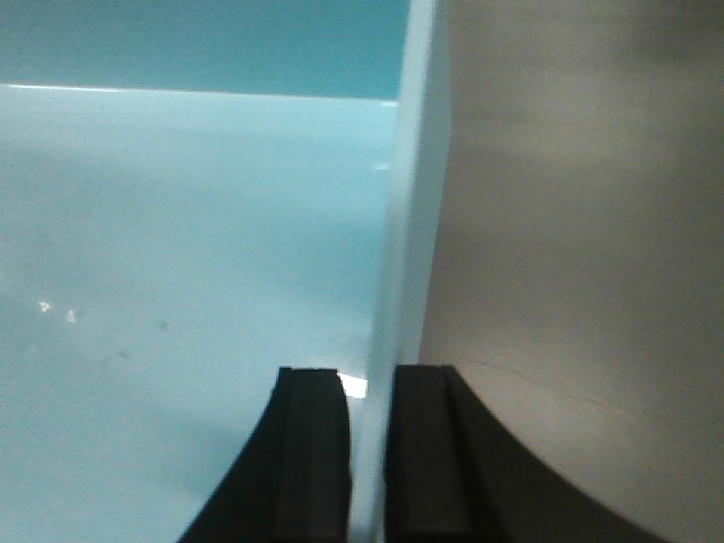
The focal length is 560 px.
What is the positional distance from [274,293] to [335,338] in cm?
2.9

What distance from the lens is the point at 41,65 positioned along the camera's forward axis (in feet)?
0.732

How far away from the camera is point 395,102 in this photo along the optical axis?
8.53 inches

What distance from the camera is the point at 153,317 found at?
215 millimetres

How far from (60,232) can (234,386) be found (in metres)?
0.091

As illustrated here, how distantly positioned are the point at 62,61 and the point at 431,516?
22.1 centimetres

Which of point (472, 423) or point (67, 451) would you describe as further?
point (67, 451)

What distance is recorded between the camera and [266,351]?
21.5cm

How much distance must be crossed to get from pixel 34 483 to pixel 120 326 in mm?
65

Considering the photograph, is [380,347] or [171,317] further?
[171,317]

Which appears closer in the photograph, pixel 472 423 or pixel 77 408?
pixel 472 423

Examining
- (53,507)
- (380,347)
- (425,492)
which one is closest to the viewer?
(425,492)

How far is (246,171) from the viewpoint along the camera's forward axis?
215 mm

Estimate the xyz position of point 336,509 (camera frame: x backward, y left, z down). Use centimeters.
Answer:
(-7.3, 0.3, 3.3)

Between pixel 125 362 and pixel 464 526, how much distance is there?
0.178m

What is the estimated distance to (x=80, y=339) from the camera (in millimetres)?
221

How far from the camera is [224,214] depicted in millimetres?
214

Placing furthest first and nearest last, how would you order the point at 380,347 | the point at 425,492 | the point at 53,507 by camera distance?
the point at 53,507, the point at 380,347, the point at 425,492

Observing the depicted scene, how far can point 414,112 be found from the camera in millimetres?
111

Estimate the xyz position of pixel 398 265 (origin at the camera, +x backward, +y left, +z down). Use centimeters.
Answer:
(-12.1, -0.8, 0.3)

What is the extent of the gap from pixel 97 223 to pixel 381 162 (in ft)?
0.365

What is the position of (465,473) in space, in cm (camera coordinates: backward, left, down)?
(-8.3, -1.5, 3.2)

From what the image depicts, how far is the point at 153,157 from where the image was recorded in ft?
0.713
